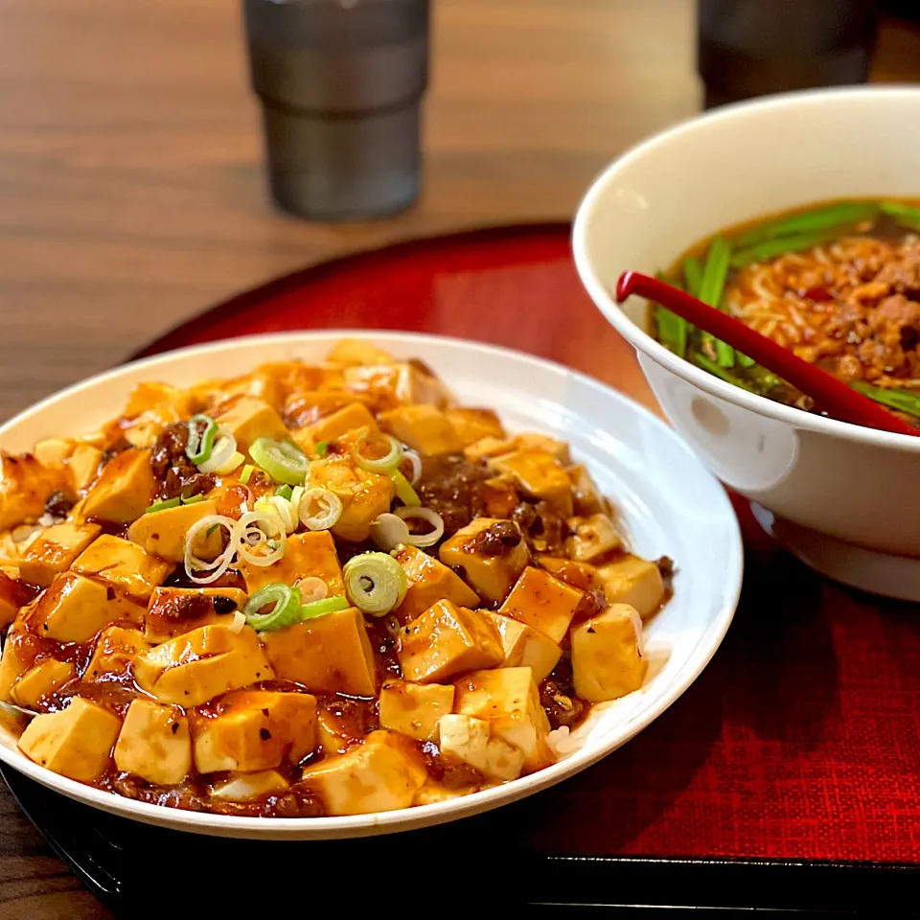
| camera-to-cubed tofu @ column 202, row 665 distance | 42 cm |
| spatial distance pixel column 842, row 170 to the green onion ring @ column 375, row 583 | 24 cm |
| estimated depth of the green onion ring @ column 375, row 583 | 44 cm |
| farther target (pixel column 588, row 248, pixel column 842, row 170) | pixel column 842, row 170 |
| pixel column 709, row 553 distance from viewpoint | 48 cm |
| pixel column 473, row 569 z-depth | 46 cm |
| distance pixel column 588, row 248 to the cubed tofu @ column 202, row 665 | 17 cm |
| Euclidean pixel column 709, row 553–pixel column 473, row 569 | 8 cm |
